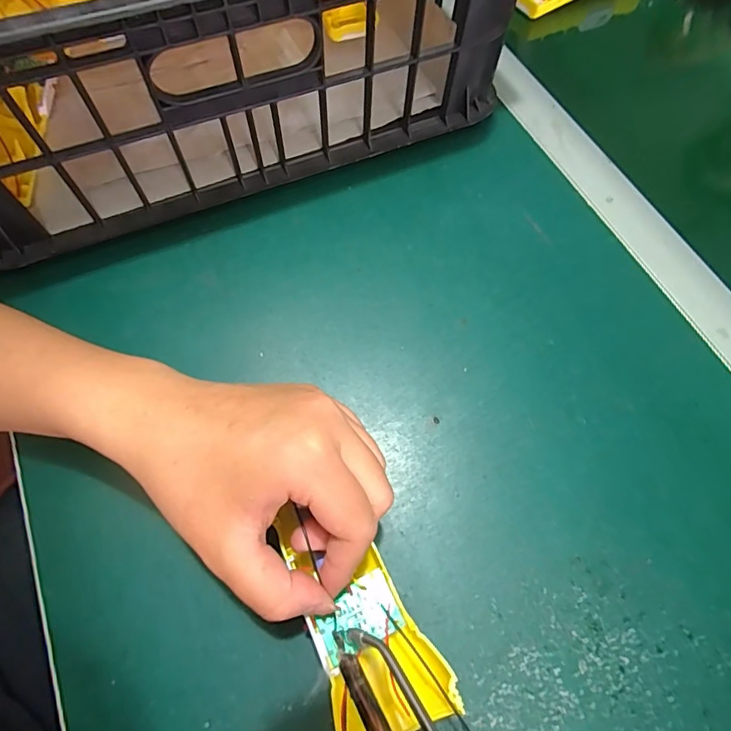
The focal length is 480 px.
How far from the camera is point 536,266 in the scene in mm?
324

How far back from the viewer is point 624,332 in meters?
0.304

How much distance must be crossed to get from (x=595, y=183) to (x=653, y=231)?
54 millimetres

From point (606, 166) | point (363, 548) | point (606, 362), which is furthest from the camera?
point (606, 166)

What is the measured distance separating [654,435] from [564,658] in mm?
131

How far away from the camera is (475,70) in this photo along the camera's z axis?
1.106 feet

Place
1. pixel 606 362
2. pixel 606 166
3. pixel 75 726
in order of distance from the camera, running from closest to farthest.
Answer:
pixel 75 726 → pixel 606 362 → pixel 606 166

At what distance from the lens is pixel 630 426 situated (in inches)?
11.01

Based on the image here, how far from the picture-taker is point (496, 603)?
244mm

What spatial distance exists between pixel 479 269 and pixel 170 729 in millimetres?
300

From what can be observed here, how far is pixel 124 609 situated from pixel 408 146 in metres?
0.342

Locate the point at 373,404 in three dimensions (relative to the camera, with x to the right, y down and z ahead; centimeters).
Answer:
(0.5, 2.3, 28.6)

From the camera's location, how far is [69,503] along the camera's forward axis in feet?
0.846

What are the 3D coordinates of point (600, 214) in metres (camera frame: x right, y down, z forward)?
(0.170, -0.110, 0.341)

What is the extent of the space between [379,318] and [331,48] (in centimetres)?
23.5

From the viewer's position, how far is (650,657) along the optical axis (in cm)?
23.6

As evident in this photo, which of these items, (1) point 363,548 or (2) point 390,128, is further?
(2) point 390,128

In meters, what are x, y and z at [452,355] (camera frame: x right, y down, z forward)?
(0.054, -0.007, 0.296)

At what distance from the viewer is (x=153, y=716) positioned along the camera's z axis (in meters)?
0.223

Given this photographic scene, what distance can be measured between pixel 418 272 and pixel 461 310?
0.040 m

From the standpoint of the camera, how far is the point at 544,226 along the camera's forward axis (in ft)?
1.109

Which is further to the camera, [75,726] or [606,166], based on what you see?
[606,166]

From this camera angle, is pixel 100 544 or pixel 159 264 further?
pixel 159 264
